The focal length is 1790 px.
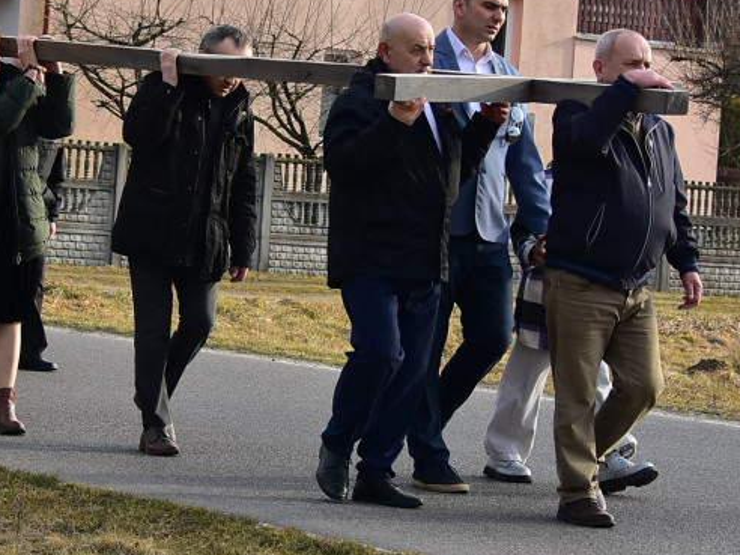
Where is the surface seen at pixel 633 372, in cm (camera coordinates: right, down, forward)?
(111, 40, 765)

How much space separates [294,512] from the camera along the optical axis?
7.44m

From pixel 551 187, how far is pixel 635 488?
165 cm

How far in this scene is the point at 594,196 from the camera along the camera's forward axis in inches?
291

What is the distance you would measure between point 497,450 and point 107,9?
24226 millimetres

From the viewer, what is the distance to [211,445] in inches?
355

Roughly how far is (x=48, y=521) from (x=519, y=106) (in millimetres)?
2855

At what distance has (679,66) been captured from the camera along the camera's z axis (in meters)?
40.1

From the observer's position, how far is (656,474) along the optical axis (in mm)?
8393

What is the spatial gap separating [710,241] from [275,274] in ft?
30.1

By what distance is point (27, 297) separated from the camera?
8.82 m

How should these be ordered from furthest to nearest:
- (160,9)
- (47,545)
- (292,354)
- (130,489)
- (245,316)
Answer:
(160,9) → (245,316) → (292,354) → (130,489) → (47,545)

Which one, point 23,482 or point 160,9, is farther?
point 160,9

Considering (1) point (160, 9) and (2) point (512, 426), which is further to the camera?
(1) point (160, 9)

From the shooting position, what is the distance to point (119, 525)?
22.4 feet

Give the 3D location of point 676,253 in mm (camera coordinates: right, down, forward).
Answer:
(1348, -108, 7986)

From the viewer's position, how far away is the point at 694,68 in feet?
130

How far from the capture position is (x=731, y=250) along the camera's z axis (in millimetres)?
31640

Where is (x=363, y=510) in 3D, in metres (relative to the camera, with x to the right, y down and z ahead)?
(-0.03, 0.98, 7.57)

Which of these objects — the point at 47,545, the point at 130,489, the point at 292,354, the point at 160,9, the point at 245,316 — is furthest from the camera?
the point at 160,9

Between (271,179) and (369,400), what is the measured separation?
61.2 feet

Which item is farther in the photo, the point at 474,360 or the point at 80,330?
the point at 80,330

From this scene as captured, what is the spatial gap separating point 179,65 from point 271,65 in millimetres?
573
